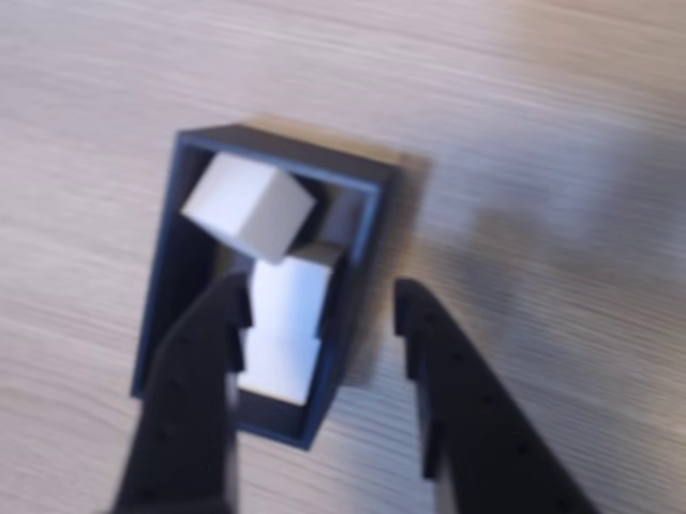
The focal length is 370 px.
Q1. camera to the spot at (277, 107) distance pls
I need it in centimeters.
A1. It's roughly 14.7 centimeters from the lens.

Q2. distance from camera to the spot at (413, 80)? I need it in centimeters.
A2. About 14.0 centimeters.

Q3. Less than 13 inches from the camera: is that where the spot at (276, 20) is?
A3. Yes.

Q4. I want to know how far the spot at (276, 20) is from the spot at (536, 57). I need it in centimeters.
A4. Looks like 9.8 centimeters.

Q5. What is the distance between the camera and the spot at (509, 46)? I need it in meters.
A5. Its depth is about 0.136 meters.

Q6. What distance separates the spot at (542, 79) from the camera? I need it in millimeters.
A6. 135 millimeters.

